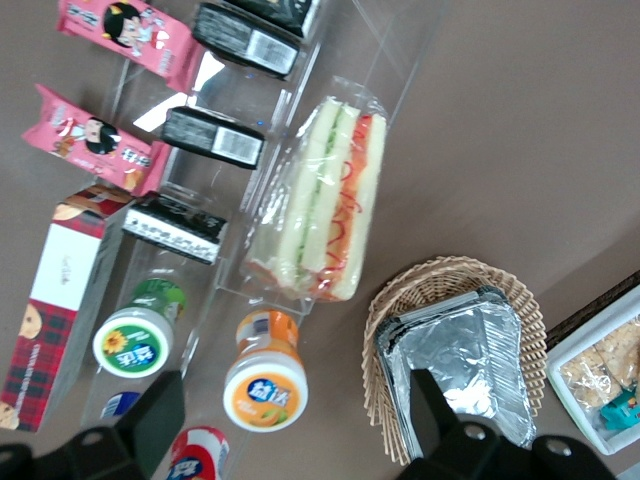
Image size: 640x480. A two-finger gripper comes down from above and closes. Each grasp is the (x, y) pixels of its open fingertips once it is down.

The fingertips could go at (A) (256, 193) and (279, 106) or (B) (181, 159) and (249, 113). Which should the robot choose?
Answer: B

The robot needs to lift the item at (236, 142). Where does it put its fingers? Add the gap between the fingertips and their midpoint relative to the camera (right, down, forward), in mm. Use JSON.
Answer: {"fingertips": [[211, 168], [228, 104]], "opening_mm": 53, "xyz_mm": [-85, -84, 312]}

